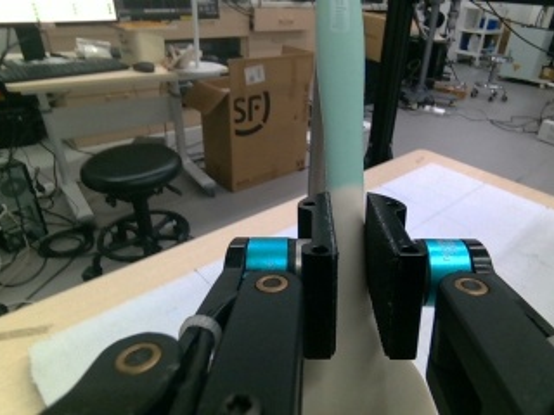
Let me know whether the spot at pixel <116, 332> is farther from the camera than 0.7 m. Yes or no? No.
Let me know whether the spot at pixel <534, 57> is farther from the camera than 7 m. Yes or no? No.
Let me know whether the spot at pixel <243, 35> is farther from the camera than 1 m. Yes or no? Yes.
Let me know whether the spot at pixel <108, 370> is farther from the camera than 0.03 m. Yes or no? Yes.
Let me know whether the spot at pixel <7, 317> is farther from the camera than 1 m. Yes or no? No.
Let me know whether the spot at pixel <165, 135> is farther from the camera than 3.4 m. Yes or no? No.
